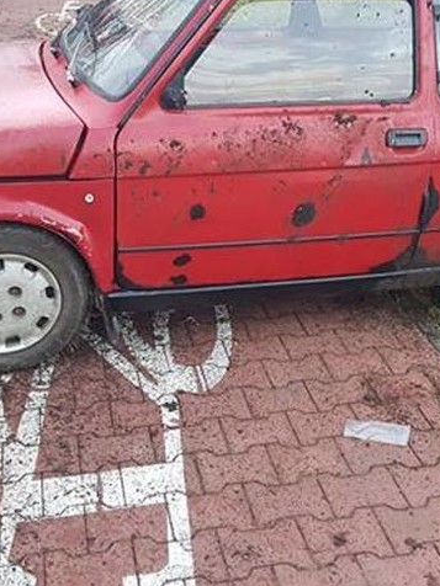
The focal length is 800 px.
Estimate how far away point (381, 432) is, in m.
3.18
